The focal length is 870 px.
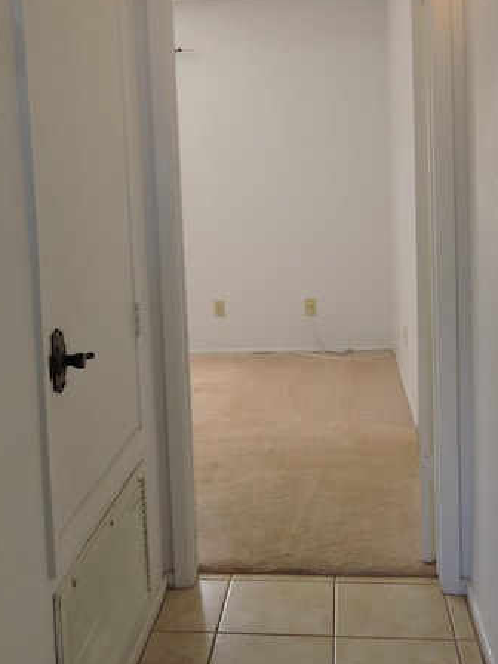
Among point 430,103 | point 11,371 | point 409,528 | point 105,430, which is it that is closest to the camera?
point 11,371

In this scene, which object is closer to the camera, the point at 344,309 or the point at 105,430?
the point at 105,430

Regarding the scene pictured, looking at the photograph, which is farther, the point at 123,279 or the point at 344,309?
the point at 344,309

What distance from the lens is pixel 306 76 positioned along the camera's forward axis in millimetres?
5601

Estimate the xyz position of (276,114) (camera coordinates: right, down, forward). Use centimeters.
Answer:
(18, -144, 568)

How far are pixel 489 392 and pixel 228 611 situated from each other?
3.47 ft

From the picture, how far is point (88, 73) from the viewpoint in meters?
2.02

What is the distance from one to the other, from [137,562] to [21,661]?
2.84 ft

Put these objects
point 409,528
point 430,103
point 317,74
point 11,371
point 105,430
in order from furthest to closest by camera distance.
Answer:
1. point 317,74
2. point 409,528
3. point 430,103
4. point 105,430
5. point 11,371

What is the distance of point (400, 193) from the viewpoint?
4.83 meters

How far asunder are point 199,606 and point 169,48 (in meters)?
1.72

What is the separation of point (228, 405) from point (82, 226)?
114 inches

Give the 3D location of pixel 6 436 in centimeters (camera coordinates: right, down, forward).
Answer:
(-42, 18, 152)

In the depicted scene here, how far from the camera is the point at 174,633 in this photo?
8.47 feet

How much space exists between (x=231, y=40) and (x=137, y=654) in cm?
424

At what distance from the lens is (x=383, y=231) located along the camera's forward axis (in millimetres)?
5754

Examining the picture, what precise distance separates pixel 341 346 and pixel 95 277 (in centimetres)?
398

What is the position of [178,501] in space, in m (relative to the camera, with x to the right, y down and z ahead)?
(-0.23, 0.54, 2.82)

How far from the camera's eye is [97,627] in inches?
80.7

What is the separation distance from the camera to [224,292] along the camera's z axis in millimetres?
5930

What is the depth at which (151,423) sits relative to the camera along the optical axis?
105 inches

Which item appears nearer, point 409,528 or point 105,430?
point 105,430

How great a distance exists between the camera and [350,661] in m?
2.42
